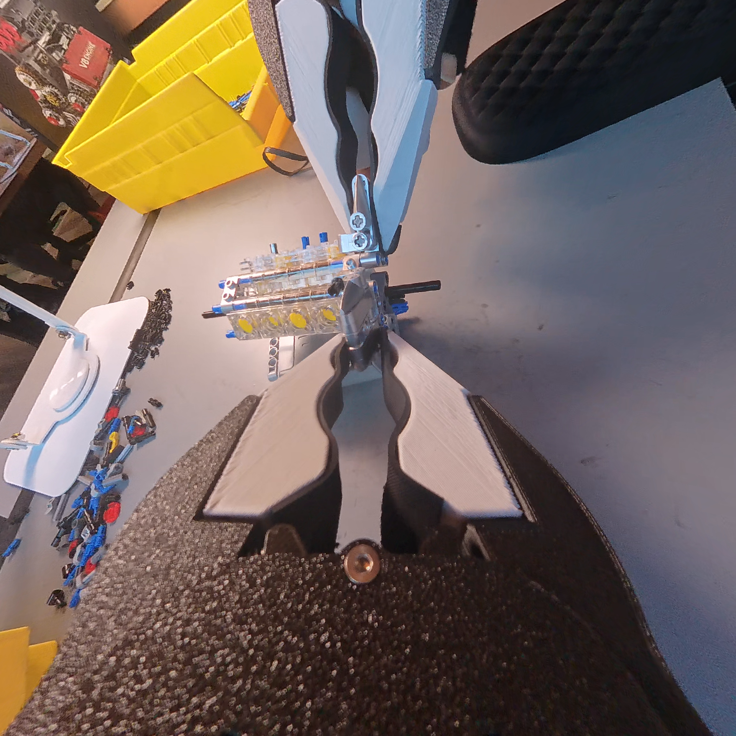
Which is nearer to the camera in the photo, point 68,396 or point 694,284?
point 694,284

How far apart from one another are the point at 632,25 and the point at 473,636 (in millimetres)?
337

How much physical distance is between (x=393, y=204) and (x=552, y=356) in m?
0.11

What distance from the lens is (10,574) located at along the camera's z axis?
287 millimetres

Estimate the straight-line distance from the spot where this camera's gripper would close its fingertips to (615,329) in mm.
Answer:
126

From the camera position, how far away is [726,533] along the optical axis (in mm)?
117

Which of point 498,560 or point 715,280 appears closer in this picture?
point 498,560

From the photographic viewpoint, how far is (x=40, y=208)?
1.65 meters

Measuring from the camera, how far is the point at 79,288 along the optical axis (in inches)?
18.79

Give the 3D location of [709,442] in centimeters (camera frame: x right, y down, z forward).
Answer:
(14.1, 3.1, 12.7)

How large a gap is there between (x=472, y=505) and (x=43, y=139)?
28.72 inches

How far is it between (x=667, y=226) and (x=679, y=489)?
13.4 centimetres

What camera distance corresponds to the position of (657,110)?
19.0 centimetres

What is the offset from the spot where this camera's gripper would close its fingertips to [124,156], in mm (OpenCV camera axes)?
(-294, -240, 220)

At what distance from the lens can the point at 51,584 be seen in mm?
260

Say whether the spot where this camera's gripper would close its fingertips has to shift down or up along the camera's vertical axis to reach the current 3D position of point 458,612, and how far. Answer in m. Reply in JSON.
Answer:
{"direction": "down", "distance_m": 0.051}

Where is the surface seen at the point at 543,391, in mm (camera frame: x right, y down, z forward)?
(91, 12, 161)

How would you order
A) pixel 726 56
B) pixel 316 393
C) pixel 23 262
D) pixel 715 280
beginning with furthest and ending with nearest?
pixel 23 262 > pixel 726 56 > pixel 715 280 > pixel 316 393

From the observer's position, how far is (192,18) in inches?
15.62

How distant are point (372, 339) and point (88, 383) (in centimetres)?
37.3

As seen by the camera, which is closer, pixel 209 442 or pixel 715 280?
pixel 209 442

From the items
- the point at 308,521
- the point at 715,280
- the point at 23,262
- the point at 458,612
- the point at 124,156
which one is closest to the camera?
the point at 458,612

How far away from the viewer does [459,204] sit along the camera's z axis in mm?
229

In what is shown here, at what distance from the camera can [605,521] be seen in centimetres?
13.2

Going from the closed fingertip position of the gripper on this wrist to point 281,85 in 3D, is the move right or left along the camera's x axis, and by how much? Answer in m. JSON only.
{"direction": "left", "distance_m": 0.039}

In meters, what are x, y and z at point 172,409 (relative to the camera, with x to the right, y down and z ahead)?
(-0.177, 0.037, 0.280)

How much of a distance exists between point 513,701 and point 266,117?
0.45 m
